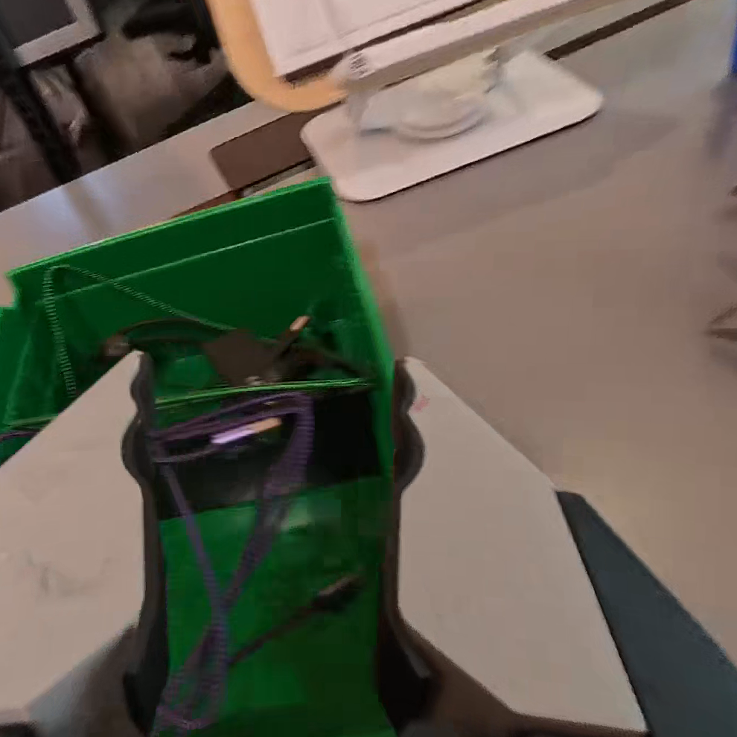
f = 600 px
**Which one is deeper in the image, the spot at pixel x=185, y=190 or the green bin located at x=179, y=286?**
The spot at pixel x=185, y=190.

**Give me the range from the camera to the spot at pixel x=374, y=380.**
27.3 centimetres.

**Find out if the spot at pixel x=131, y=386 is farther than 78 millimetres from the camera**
Yes.

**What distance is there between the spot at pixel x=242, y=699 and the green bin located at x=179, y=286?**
24.7 centimetres.

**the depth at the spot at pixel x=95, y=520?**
7.8 centimetres.

